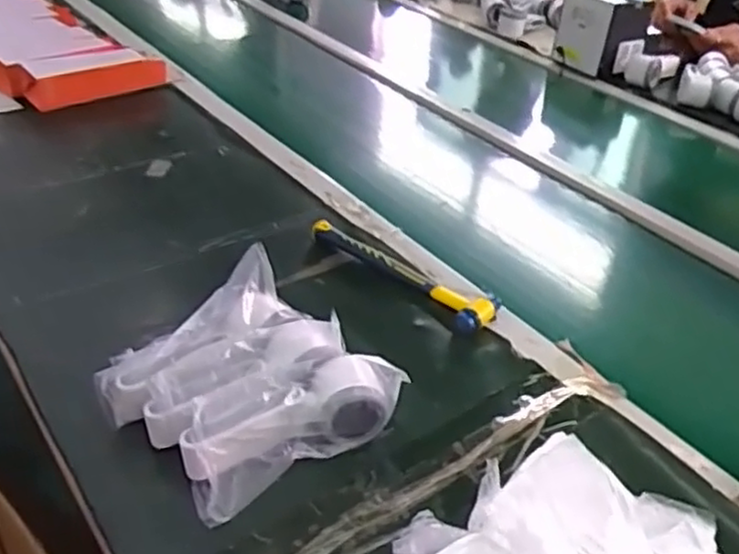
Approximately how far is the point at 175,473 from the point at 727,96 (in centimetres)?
116.5

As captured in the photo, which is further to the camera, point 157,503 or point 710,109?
point 710,109

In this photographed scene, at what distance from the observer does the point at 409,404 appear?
649 mm

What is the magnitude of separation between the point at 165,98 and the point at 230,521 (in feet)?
2.615

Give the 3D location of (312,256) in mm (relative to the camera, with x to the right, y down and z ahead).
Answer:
(-65, -24, 835)

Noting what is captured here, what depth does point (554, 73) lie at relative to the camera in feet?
4.803

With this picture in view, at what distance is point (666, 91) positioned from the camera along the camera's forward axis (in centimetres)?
149.0

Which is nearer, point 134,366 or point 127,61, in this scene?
point 134,366

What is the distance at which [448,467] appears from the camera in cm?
59.0

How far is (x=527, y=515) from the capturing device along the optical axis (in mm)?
444

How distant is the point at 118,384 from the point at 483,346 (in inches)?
13.57

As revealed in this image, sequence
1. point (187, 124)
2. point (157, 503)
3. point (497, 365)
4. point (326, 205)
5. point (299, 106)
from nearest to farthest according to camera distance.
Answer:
1. point (157, 503)
2. point (497, 365)
3. point (326, 205)
4. point (187, 124)
5. point (299, 106)

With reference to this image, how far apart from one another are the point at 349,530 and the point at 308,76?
1.216 m

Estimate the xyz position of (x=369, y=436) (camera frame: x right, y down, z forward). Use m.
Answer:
(0.001, 0.134, 0.607)

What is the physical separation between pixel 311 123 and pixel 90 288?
0.992 metres

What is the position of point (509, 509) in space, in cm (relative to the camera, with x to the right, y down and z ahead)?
(8.8, 14.6, 44.8)

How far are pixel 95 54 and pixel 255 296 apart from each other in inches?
26.81

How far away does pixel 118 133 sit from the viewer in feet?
3.529

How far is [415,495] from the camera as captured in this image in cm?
56.3

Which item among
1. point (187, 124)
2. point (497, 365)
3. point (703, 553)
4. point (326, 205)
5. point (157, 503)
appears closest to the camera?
point (703, 553)

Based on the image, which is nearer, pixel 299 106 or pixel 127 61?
pixel 127 61

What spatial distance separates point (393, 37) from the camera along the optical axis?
1.988 metres

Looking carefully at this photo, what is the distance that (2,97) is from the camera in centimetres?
111.0
